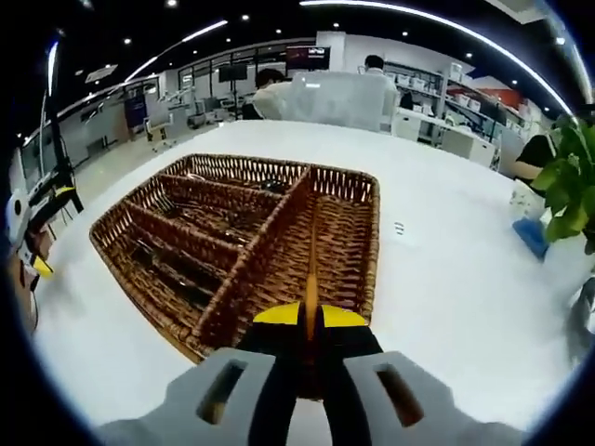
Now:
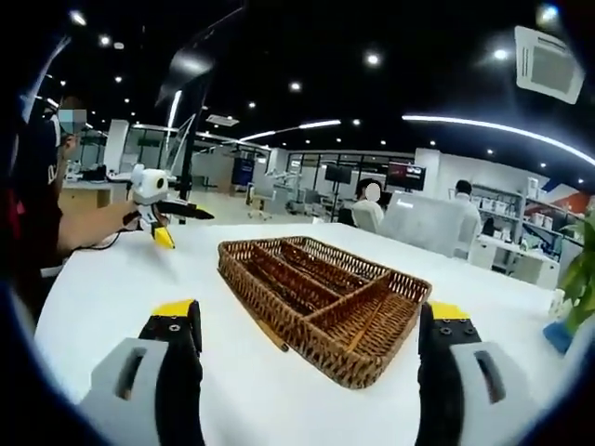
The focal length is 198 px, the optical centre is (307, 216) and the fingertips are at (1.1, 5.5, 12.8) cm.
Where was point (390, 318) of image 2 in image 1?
[332, 243]
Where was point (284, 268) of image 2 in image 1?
[161, 224]
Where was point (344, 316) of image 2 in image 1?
[259, 269]
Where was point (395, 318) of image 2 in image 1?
[338, 241]
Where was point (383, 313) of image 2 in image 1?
[319, 238]
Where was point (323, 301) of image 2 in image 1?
[221, 258]
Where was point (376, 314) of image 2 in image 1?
[314, 242]
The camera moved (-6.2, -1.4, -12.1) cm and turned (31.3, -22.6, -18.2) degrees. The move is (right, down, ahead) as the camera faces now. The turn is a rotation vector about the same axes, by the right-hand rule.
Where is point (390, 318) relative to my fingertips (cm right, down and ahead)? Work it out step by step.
Same point in image 1: (332, 243)
Lens distortion: too large to triangulate
Estimated depth ≈ 26.4 cm
Right of the camera ≈ 13.2 cm
Down from the camera ≈ 16.2 cm
Offset = (right, down, depth) - fingertips = (13.2, 16.2, 26.4) - (1.1, 5.5, 12.8) = (12.1, 10.7, 13.6) cm
Between the fingers? no
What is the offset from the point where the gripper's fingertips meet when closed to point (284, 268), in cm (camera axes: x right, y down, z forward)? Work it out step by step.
Same point in image 1: (161, 224)
Lens distortion: too large to triangulate
Estimated depth ≈ 33.5 cm
Right of the camera ≈ -4.0 cm
Down from the camera ≈ 9.0 cm
Offset = (right, down, depth) - fingertips = (-4.0, 9.0, 33.5) - (1.1, 5.5, 12.8) = (-5.1, 3.5, 20.7) cm
Between the fingers? no
